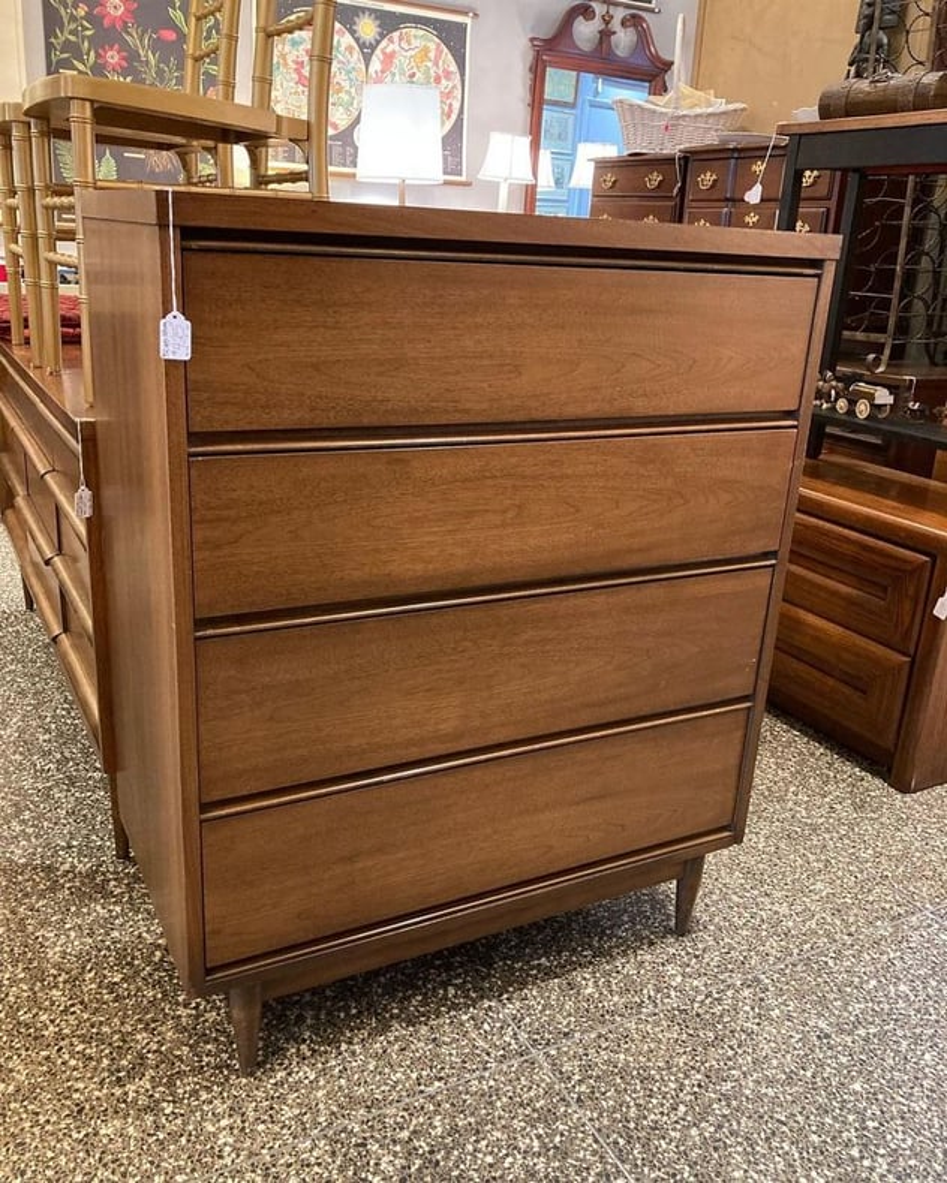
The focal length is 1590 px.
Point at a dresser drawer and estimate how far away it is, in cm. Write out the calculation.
Pixel: (472, 373)
Opposite edges: (198, 342), (805, 342)
Size in pixels = 805 - 198 = 607 px
Actual size ~ 77.0 cm
Depth = focal length * actual size / size in pixels = 1590 * 77.0 / 607 = 201.7 cm
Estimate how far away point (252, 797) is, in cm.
206.6
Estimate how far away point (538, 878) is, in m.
2.358
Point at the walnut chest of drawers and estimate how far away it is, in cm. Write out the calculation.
Pixel: (436, 563)
Opposite edges: (244, 1066), (562, 222)
Size in pixels = sqrt((562 - 244)**2 + (1066 - 222)**2) = 902 px
Actual size ~ 120.4 cm
Depth = focal length * actual size / size in pixels = 1590 * 120.4 / 902 = 212.2 cm
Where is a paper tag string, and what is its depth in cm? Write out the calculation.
Pixel: (174, 318)
Opposite edges: (170, 189), (176, 360)
Size in pixels = sqrt((176 - 170)**2 + (360 - 189)**2) = 171 px
Actual size ~ 19.7 cm
Depth = focal length * actual size / size in pixels = 1590 * 19.7 / 171 = 183.2 cm
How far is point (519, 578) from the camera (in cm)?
216.4
